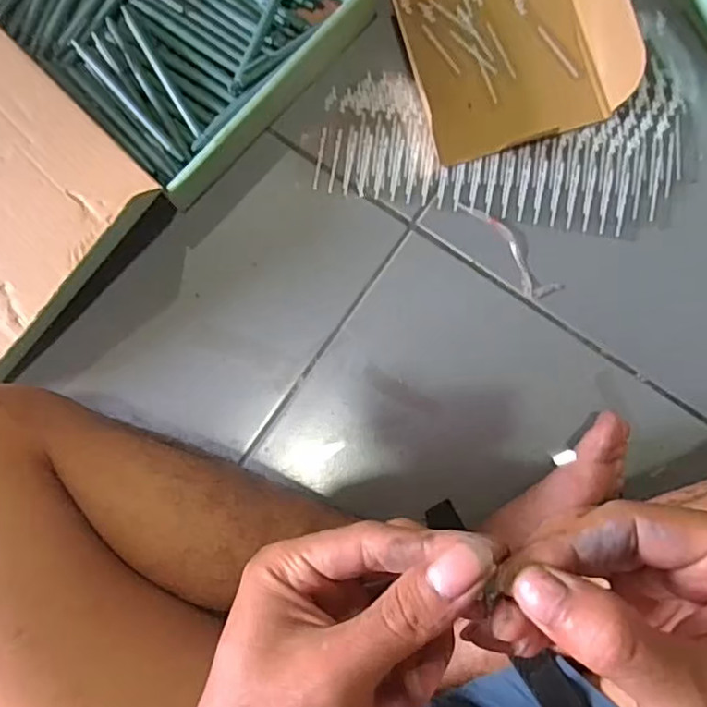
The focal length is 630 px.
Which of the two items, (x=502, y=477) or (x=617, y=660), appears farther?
(x=502, y=477)

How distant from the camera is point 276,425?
571mm

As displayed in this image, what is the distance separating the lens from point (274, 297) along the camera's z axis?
1.929 ft

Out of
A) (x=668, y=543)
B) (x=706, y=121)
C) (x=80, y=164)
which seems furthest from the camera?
(x=706, y=121)

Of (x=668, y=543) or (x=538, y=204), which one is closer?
(x=668, y=543)

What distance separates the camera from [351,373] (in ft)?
1.879

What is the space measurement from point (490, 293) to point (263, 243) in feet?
0.687

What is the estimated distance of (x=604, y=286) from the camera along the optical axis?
0.593 m

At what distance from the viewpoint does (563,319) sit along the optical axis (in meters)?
0.582

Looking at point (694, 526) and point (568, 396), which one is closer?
point (694, 526)

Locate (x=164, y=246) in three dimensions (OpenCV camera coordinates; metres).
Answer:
(-0.182, -0.096, 0.588)

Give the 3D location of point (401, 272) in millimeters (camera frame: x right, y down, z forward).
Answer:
(39, -68, 585)

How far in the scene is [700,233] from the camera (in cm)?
59.8

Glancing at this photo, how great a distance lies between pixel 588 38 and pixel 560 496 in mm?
402

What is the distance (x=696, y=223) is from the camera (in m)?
0.598

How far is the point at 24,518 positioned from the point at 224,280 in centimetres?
29.8

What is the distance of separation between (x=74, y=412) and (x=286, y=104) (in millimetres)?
346

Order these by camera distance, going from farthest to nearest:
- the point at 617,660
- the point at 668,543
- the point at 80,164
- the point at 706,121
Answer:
the point at 706,121 → the point at 80,164 → the point at 668,543 → the point at 617,660

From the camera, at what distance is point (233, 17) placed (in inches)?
23.35

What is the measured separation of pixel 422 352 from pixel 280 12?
33.3 centimetres

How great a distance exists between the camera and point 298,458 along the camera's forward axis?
1.848 feet

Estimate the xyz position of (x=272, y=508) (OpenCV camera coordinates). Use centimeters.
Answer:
(-6.2, 11.7, 44.8)

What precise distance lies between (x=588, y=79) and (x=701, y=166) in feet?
0.412
